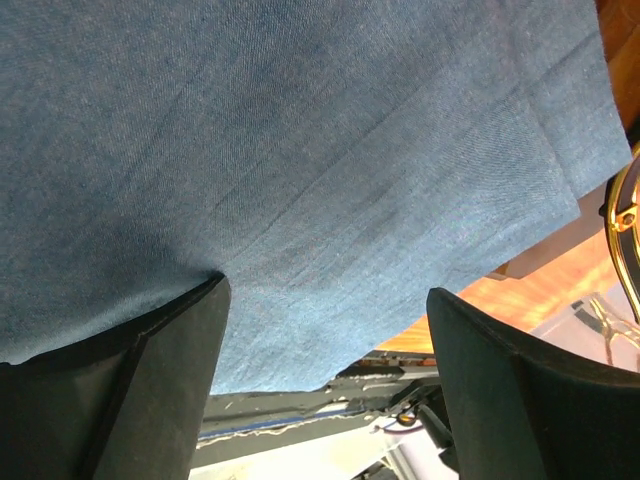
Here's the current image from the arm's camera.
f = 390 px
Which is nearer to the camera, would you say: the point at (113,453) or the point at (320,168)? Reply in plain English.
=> Out of the point at (113,453) and the point at (320,168), closest to the camera is the point at (113,453).
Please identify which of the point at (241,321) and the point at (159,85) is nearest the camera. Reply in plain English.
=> Depth-wise, of the point at (241,321) and the point at (159,85), the nearer is the point at (159,85).
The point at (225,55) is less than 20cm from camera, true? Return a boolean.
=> True
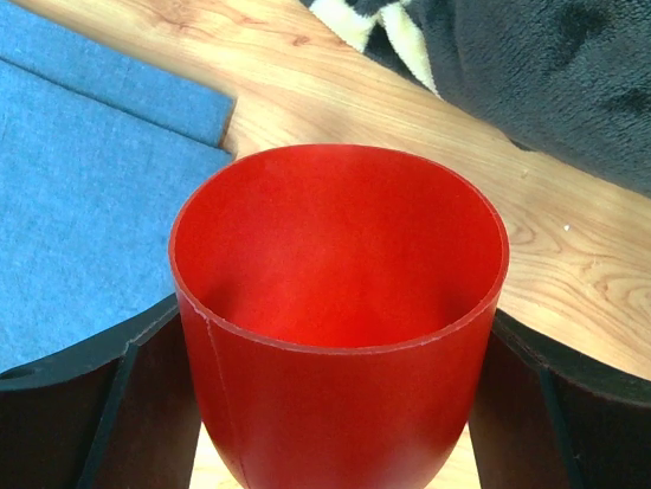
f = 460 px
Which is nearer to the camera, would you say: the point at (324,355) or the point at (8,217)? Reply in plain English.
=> Out of the point at (324,355) and the point at (8,217), closest to the camera is the point at (324,355).
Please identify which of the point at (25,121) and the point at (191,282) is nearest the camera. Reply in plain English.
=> Depth-wise, of the point at (25,121) and the point at (191,282), the nearer is the point at (191,282).
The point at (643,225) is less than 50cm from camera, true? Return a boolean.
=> True
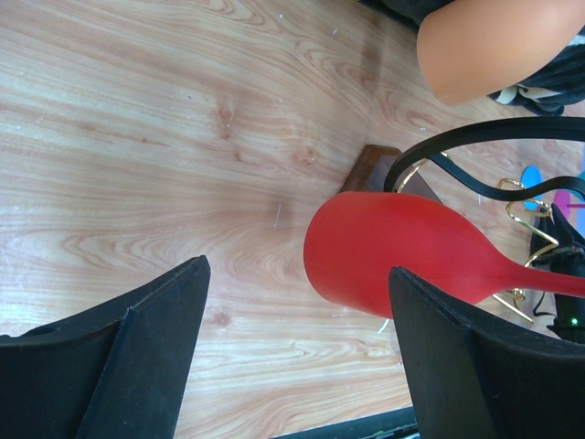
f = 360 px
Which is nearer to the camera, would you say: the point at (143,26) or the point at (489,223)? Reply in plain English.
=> Out of the point at (143,26) and the point at (489,223), closest to the camera is the point at (143,26).
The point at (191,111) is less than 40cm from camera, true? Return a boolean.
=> True
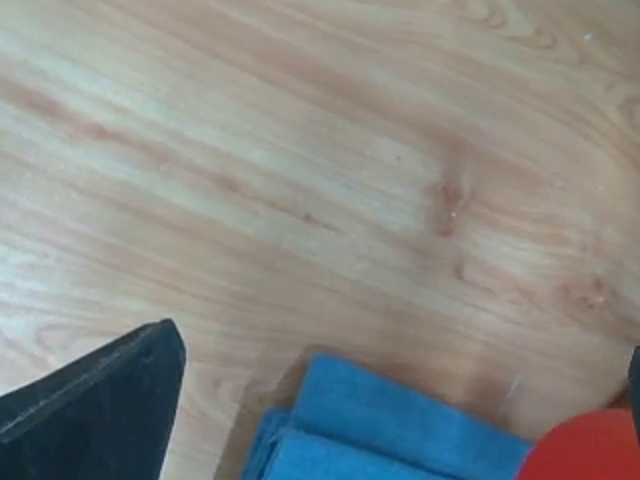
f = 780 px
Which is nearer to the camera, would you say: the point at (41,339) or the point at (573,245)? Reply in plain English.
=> Out of the point at (41,339) and the point at (573,245), closest to the camera is the point at (41,339).
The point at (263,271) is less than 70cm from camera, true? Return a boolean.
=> True
